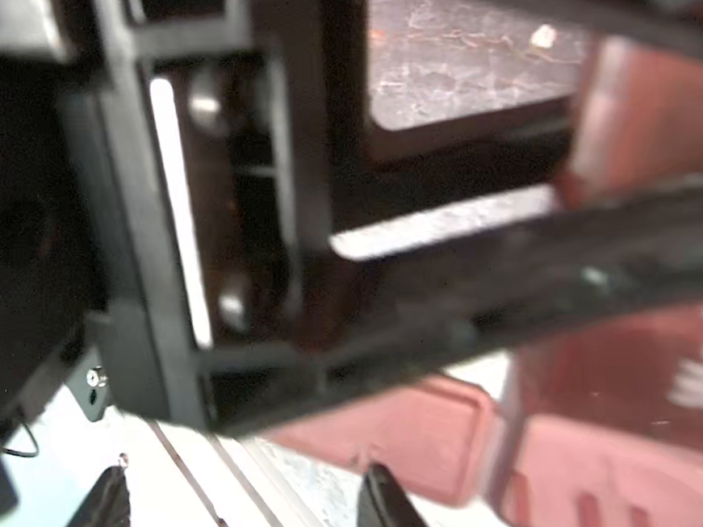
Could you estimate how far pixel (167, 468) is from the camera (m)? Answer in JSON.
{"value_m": 0.315}

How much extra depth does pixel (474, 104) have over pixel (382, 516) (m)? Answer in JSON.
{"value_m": 0.128}

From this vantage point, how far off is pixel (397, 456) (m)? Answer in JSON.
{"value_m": 0.102}

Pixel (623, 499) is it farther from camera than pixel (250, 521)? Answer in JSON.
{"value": false}

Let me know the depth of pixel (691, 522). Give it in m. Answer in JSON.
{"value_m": 0.089}

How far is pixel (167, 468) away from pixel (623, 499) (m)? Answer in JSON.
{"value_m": 0.279}

